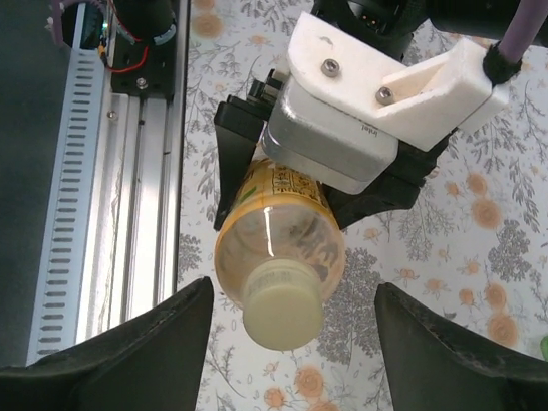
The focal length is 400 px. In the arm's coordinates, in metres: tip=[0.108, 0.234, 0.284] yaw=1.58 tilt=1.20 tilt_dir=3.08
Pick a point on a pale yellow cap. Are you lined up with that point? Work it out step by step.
Pale yellow cap: at (281, 290)
Where the gripper would land if lowered vertically: (293, 290)
Offset right in the image: about -0.006 m
Offset up in the image: about -0.002 m
Image right, in the arm's axes = (cos(yaw), sin(yaw)) = (cos(1.58), sin(1.58)) = (-0.009, 1.000)
Image up, in the arm's axes = (-sin(yaw), cos(yaw)) = (-1.000, -0.009)
Move = offset right * image right + offset up * image up = -0.006 * (-0.009, 1.000) + (-0.002) * (-1.000, -0.009) = (0.002, -0.006) m
Goal = tip + move = (0.108, 0.234) + (0.002, -0.006) = (0.110, 0.228) m
Distance to move = sqrt(0.002^2 + (-0.006)^2) = 0.006 m
Lined up (within 0.02 m)? 0.006 < 0.02, so yes
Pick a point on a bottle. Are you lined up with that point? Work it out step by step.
Bottle: at (279, 251)
Where the gripper would land if lowered vertically: (293, 290)
Offset right in the image: about -0.005 m
Offset up in the image: about 0.017 m
Image right, in the arm's axes = (cos(yaw), sin(yaw)) = (cos(1.58), sin(1.58)) = (-0.009, 1.000)
Image up, in the arm's axes = (-sin(yaw), cos(yaw)) = (-1.000, -0.009)
Move = offset right * image right + offset up * image up = -0.005 * (-0.009, 1.000) + 0.017 * (-1.000, -0.009) = (-0.017, -0.005) m
Goal = tip + move = (0.108, 0.234) + (-0.017, -0.005) = (0.091, 0.229) m
Distance to move = sqrt((-0.017)^2 + (-0.005)^2) = 0.018 m
Lined up (within 0.02 m)? 0.018 < 0.02, so yes
